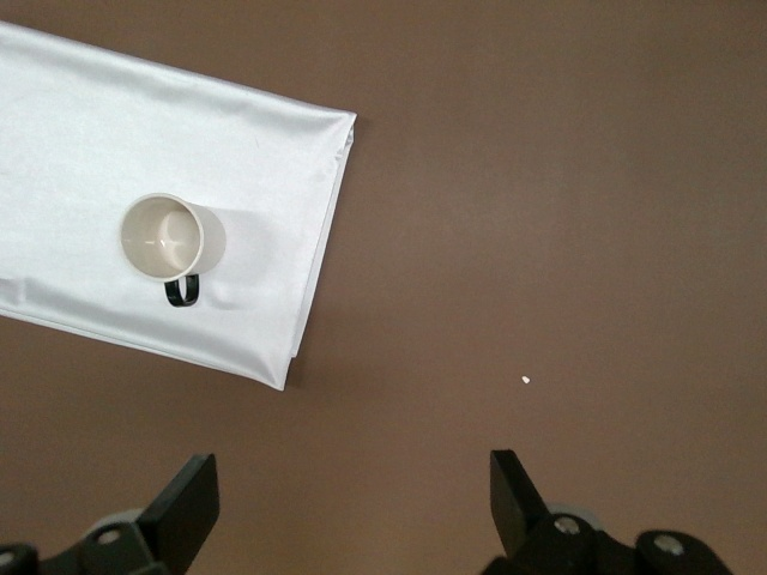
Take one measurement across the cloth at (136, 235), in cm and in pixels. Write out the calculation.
Physical size ~ 34.6 cm
Edge pixels: (109, 341), (180, 71)
Size in the image = sqrt((180 - 109)**2 + (341 - 71)**2) = 279 px
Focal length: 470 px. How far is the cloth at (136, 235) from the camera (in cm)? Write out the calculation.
Depth = focal length * physical size / size in the image = 470 * 34.6 / 279 = 58.3 cm
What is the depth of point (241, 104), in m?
0.56
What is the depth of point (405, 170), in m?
0.57
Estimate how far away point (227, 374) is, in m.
0.59
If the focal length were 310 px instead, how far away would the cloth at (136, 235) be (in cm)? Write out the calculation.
Depth = focal length * physical size / size in the image = 310 * 34.6 / 279 = 38.4 cm
